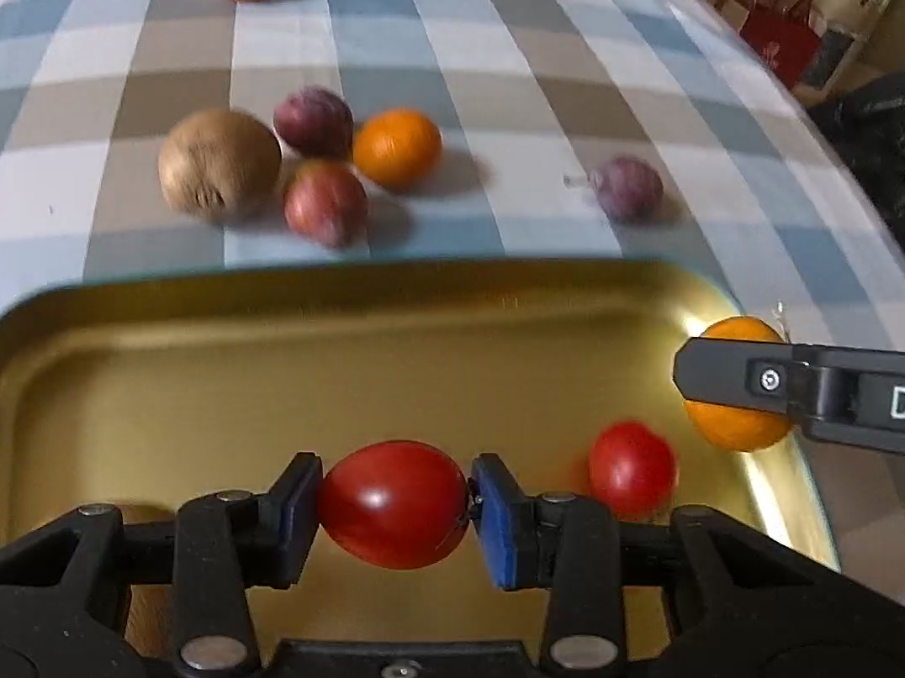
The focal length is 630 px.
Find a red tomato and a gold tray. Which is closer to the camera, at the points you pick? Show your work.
Red tomato: at (394, 504), depth ≈ 13.1 cm
Gold tray: at (145, 362), depth ≈ 22.1 cm
Compare the depths: 13.1 < 22.1
Answer: red tomato
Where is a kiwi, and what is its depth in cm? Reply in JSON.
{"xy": [219, 162], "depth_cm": 23.6}
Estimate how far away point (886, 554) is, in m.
0.22
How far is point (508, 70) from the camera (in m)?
0.38
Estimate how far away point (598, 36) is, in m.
0.43
